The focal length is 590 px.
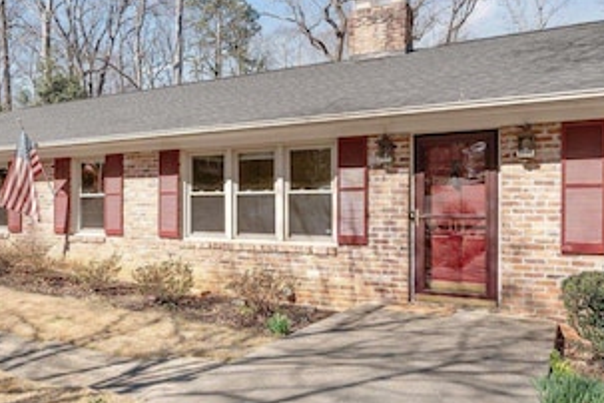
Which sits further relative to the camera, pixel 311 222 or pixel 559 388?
pixel 311 222

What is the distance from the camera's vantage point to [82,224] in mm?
10326

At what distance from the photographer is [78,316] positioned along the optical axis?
287 inches

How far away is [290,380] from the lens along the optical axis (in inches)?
184

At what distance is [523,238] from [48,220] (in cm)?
808

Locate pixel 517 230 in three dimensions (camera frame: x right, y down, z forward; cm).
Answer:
(235, 33, 703)

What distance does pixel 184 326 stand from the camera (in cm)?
695

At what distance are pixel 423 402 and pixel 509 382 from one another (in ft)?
2.98

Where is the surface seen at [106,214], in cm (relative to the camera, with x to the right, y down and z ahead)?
(-339, 23, 979)

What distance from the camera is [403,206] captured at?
7565mm

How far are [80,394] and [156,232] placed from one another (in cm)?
505

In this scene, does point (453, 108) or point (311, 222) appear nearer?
point (453, 108)

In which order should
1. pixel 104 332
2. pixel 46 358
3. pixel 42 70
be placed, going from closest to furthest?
pixel 46 358, pixel 104 332, pixel 42 70

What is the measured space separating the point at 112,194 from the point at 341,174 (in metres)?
4.19

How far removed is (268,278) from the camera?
25.7ft

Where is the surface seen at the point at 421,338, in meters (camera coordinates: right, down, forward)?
(1.13, 1.35, 6.00)

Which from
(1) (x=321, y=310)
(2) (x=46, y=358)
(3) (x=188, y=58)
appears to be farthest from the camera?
(3) (x=188, y=58)

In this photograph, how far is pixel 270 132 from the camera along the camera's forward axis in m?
8.17

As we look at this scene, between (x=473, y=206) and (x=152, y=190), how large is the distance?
16.0 ft

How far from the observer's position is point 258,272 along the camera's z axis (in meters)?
8.11

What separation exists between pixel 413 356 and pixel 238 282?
128 inches

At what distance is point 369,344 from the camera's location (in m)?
5.81

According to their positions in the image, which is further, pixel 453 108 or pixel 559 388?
pixel 453 108
